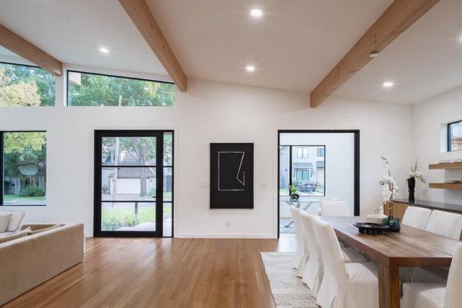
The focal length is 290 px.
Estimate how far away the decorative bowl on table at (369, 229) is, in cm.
283.6
